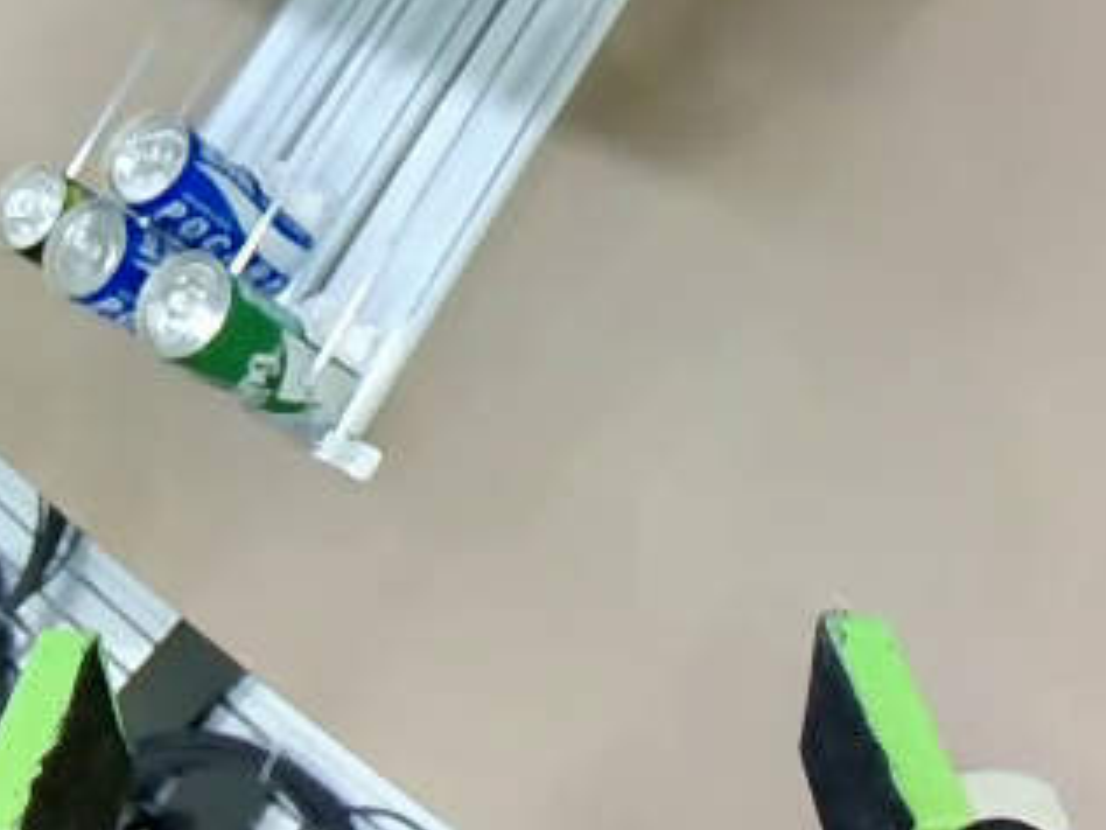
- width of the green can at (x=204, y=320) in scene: 4.8 centimetres.
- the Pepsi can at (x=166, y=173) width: 4.8 centimetres.
